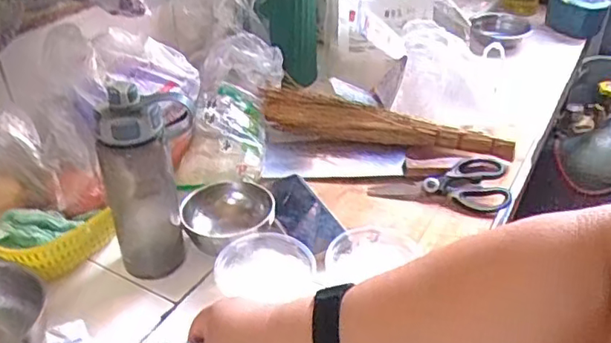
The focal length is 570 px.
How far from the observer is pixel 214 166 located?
0.874 m

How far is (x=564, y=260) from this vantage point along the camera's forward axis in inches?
11.88

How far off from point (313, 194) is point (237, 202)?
0.116 metres

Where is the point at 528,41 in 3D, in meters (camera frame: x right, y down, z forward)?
(0.552, -0.321, 1.417)

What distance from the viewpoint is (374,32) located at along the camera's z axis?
96.2cm

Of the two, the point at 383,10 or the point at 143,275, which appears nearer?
the point at 143,275

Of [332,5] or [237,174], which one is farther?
[332,5]

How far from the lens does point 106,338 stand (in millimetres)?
656

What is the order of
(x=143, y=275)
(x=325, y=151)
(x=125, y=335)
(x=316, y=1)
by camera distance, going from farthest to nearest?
1. (x=316, y=1)
2. (x=325, y=151)
3. (x=143, y=275)
4. (x=125, y=335)

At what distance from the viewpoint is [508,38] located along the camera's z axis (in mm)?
1372

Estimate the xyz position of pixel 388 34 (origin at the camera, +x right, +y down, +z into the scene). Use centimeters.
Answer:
(14.3, -23.7, 99.0)

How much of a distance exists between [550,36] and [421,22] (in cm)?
60.3

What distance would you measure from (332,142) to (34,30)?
478 mm

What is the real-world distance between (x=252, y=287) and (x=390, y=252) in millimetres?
179

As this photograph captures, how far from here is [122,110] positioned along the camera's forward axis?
597mm

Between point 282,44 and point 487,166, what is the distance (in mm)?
437

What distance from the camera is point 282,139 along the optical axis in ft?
3.260

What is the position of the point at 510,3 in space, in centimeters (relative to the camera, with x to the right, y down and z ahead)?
(57.9, -47.6, 161.7)

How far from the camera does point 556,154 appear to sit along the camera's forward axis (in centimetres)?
141.7

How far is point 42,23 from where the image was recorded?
2.508 feet

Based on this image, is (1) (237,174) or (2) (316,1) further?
(2) (316,1)

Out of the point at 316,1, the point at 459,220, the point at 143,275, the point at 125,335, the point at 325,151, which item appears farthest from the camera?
the point at 316,1

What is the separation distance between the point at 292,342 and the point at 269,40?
0.733 m
